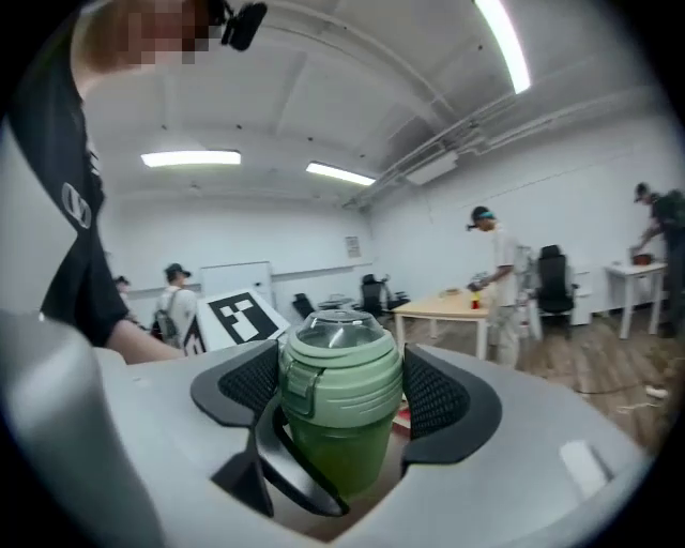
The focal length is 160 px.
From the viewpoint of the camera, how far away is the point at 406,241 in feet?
12.046

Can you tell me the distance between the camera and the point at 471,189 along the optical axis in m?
2.297

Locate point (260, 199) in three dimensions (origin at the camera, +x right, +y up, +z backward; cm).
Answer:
(-172.4, 145.8, -313.0)

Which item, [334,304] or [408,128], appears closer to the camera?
[408,128]

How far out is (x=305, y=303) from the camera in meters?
3.344

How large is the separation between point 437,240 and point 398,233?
1001 mm

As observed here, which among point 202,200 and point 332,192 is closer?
point 202,200

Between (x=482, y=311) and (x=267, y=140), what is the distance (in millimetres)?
3448

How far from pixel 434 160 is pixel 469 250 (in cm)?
173.9

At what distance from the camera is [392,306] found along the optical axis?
344.7 cm

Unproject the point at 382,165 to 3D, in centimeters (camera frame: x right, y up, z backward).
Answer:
(90.9, 221.1, -311.2)

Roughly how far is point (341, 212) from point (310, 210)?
899 mm

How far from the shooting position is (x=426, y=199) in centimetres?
309.1

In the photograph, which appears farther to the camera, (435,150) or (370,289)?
(370,289)

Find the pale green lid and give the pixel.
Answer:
(340, 359)

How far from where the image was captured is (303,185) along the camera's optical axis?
11.048ft

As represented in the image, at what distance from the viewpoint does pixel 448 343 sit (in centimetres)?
206.8

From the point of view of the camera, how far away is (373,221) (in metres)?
4.470
